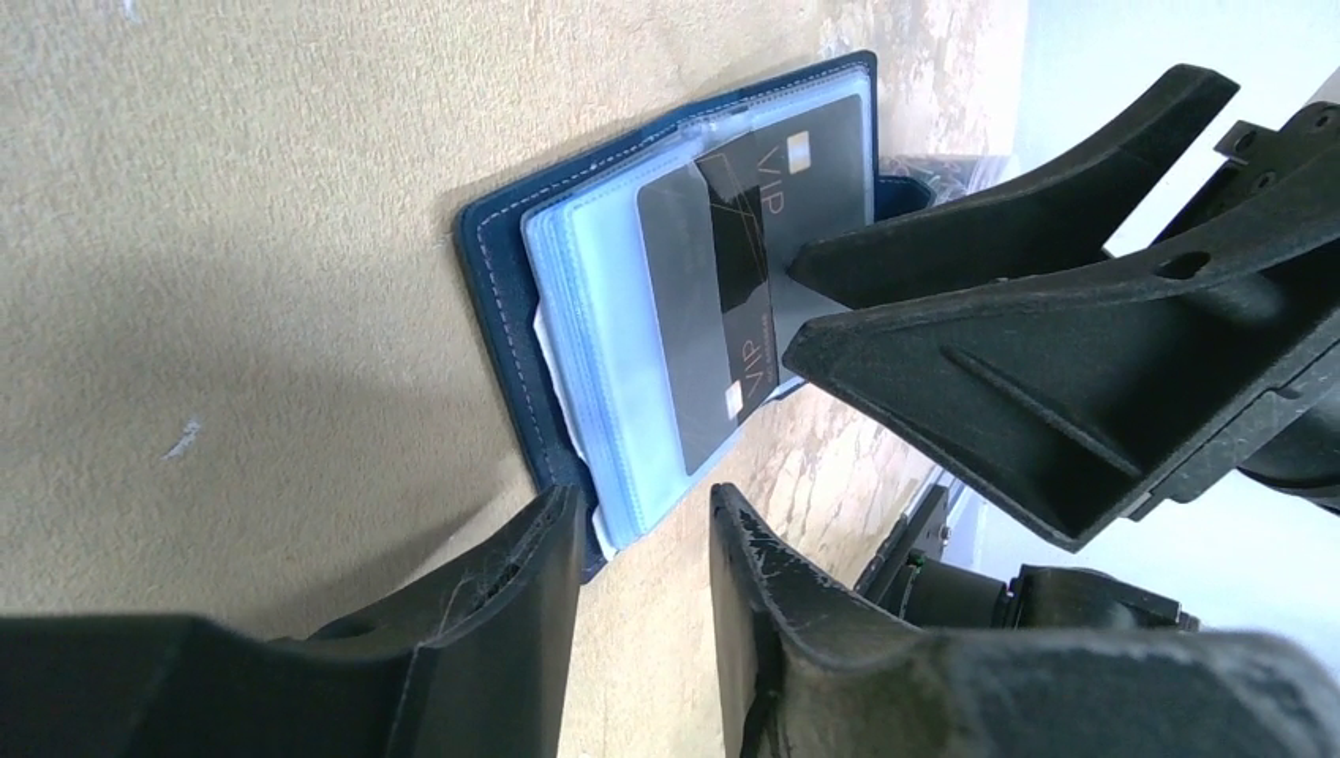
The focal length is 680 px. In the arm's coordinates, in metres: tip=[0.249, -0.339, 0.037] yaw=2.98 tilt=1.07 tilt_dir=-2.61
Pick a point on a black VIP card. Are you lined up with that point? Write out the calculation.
Black VIP card: pixel (770, 193)
Going straight down, the gripper lands at: (562, 476)
Gap right in the image: about 0.075 m
Gap up in the image: about 0.068 m
Image right, in the arm's axes = (cos(yaw), sin(yaw)) = (cos(2.98), sin(2.98)) = (-0.987, 0.161)
Image up, in the arm's axes = (-sin(yaw), cos(yaw)) = (-0.161, -0.987)
Move = gap right * image right + gap up * image up = 0.075 * (-0.987, 0.161) + 0.068 * (-0.161, -0.987) = (-0.085, -0.055) m
Goal = tip + move = (0.249, -0.339) + (-0.085, -0.055) = (0.164, -0.394) m
Distance to move = sqrt((-0.085)^2 + (-0.055)^2) = 0.101 m
Lined up (within 0.02 m)? 0.101 >= 0.02, so no
